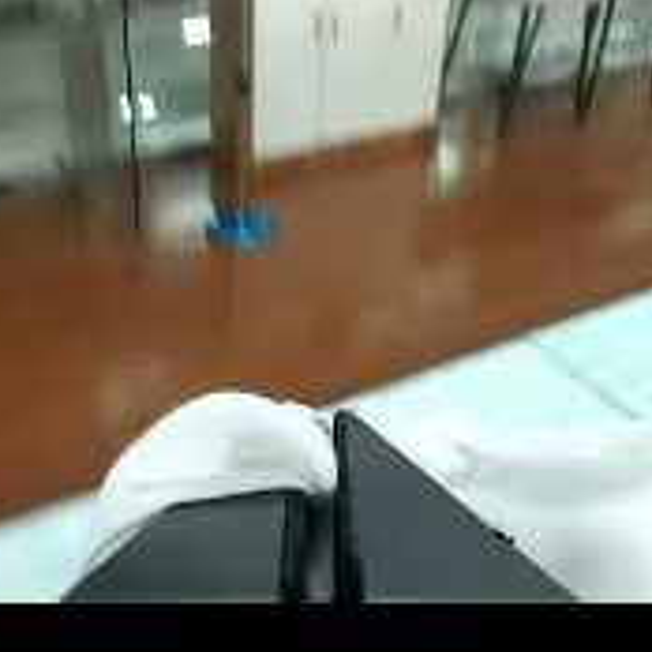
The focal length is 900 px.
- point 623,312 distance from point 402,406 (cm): 40.9
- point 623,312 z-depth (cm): 130.4
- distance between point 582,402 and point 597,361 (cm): 9.7
